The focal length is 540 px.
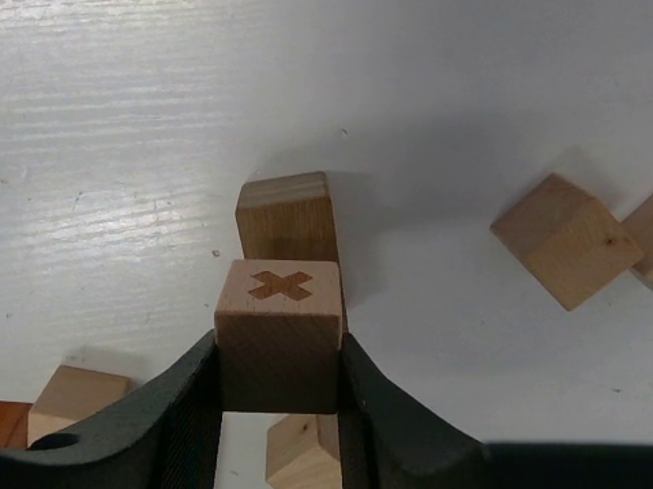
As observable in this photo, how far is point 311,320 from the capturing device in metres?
0.126

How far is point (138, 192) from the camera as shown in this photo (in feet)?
0.619

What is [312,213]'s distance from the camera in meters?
0.164

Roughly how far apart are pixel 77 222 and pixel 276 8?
10.2 centimetres

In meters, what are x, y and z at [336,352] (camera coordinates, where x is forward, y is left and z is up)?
(0.129, -0.002, -0.026)

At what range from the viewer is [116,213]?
0.191m

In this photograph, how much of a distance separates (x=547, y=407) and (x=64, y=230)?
21.4cm

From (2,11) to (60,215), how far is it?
2.65 inches

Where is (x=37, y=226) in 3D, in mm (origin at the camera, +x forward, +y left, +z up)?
(191, 106, 7)

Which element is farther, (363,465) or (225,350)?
(225,350)

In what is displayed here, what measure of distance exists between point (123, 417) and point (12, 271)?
0.145 metres

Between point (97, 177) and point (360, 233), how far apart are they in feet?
0.316

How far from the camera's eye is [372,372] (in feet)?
0.360

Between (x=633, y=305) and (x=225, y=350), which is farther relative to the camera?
(x=633, y=305)

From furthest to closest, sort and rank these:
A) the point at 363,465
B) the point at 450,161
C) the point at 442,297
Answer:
1. the point at 442,297
2. the point at 450,161
3. the point at 363,465

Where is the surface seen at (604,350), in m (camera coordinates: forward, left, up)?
(0.226, -0.117, -0.045)

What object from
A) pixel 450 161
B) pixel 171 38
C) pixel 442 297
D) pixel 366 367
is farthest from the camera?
pixel 442 297

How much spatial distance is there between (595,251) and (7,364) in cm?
22.8

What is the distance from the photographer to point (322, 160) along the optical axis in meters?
0.188

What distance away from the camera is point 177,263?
0.200 metres

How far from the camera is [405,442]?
72mm

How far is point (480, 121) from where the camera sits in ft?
0.611
